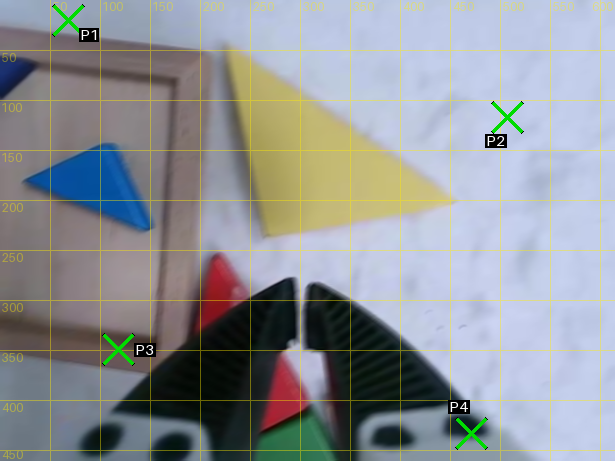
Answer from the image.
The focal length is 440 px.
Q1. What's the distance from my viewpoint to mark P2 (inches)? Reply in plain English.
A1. Around 6.3 inches.

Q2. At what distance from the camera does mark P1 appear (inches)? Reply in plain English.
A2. It's about 6.3 inches away.

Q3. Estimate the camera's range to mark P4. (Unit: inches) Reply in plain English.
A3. Roughly 2.9 inches from the viewpoint.

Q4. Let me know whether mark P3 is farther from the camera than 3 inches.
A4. Yep.

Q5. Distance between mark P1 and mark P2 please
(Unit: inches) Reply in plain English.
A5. Best guess: 6.4 inches.

